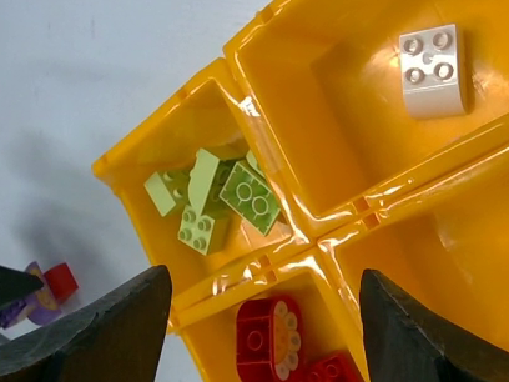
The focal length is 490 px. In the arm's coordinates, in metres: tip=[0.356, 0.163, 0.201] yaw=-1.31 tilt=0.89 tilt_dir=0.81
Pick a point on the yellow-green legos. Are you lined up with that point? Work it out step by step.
Yellow-green legos: pixel (216, 197)
Going straight down, the gripper lands at: (391, 227)
Error right in the picture: about -0.154 m
Error up in the picture: about 0.000 m
Picture right, in the arm's axes = (cos(yaw), sin(yaw)) = (cos(-1.31), sin(-1.31)) = (0.258, -0.966)
Picture up, in the arm's axes = (-sin(yaw), cos(yaw)) = (0.966, 0.258)
Move = error right * picture right + error up * picture up = -0.154 * (0.258, -0.966) + 0.000 * (0.966, 0.258) = (-0.040, 0.149) m
Target = tip + move = (0.356, 0.163) + (-0.040, 0.149) = (0.316, 0.312) m
Length of the move = sqrt((-0.040)^2 + 0.149^2) = 0.154 m
Lined up (within 0.02 m)? 0.154 >= 0.02, so no
